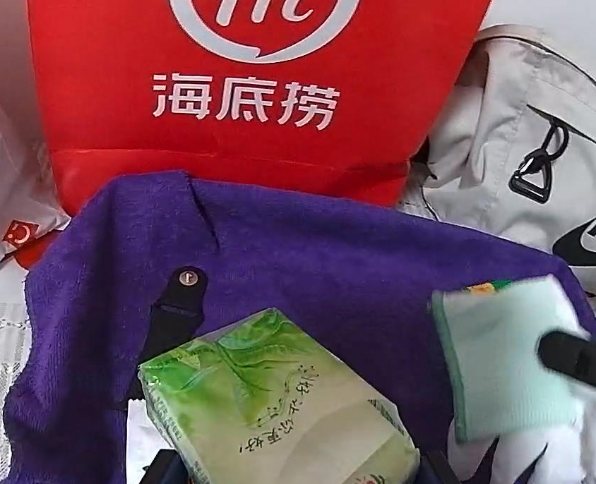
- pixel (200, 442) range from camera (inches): 3.9
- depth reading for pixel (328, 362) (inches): 4.8
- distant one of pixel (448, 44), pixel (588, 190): pixel (588, 190)
